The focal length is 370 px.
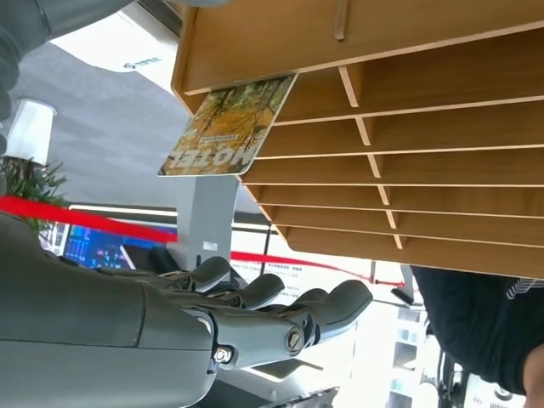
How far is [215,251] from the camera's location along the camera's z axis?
144.3 cm

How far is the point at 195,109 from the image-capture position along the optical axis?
8.89 inches

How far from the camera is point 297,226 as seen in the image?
29.4 cm

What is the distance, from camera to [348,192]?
25.0cm

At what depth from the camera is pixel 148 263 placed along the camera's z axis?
135.3 centimetres

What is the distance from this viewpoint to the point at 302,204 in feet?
0.876

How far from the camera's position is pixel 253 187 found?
284 millimetres
